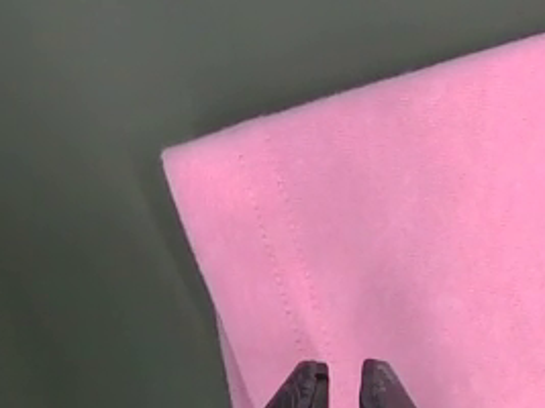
(1) How far do you reckon the surface at 231,294 is from the surface at 397,147?
a: 0.107 metres
b: 0.049 metres
c: 0.234 metres
d: 0.023 metres
Solution: b
(2) How far into the scene is the surface at 397,147, counting from the camera?
a: 0.177 metres
b: 0.101 metres
c: 0.058 metres
Solution: a
(3) Measure the surface at 456,64 to the surface at 537,266, straight line.
a: 0.048 metres
b: 0.029 metres
Solution: a
(4) Give the 3D distance separating the surface at 107,96 and the surface at 250,78.
a: 0.051 metres
b: 0.074 metres
c: 0.106 metres
d: 0.035 metres
Solution: d
(5) The surface at 107,96 — depth?
a: 0.123 metres
b: 0.077 metres
c: 0.317 metres
d: 0.198 metres
Solution: d
(6) Tell me the distance from the viewpoint to the surface at 231,294.
a: 0.262 metres
b: 0.123 metres
c: 0.084 metres
d: 0.180 metres
Solution: d
